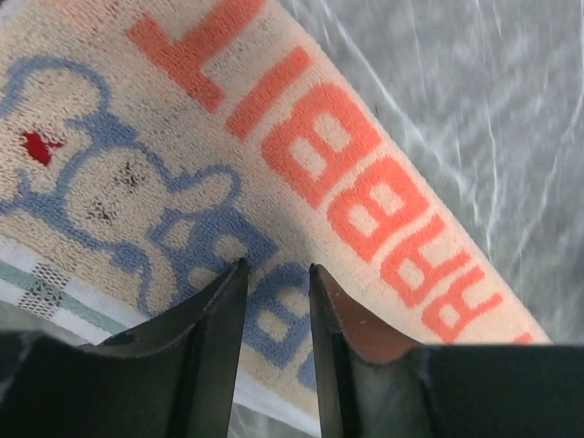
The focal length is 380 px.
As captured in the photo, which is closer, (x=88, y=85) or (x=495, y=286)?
(x=88, y=85)

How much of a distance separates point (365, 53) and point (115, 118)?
99 mm

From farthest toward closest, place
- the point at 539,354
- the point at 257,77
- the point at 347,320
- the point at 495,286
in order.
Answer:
1. the point at 495,286
2. the point at 257,77
3. the point at 347,320
4. the point at 539,354

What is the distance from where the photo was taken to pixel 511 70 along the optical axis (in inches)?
7.49

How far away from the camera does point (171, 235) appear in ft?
0.46

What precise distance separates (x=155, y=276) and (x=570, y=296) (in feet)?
0.91

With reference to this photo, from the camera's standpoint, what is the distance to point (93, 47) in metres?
0.12

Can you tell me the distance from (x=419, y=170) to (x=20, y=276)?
0.541 feet

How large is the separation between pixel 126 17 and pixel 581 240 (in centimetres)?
29.1

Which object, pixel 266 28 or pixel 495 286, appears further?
pixel 495 286

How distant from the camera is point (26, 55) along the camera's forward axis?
11.0cm

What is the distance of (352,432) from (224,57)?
0.12 meters

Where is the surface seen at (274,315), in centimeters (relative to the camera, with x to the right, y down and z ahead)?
(-0.8, 4.2, 16.4)

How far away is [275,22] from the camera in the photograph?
0.443 ft

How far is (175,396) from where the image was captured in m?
0.07

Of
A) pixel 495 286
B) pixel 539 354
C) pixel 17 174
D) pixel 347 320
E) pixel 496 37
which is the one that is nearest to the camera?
pixel 539 354

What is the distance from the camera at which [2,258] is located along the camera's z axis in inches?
4.66

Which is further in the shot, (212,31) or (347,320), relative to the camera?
(212,31)

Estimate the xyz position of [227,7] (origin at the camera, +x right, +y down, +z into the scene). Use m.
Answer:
(-0.021, -0.071, 0.127)

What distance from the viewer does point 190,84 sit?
131 mm

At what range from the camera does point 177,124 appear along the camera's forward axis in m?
0.13

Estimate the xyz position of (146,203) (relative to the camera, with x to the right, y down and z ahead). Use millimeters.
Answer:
(-51, -5, 134)

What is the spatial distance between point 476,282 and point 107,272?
0.18 m
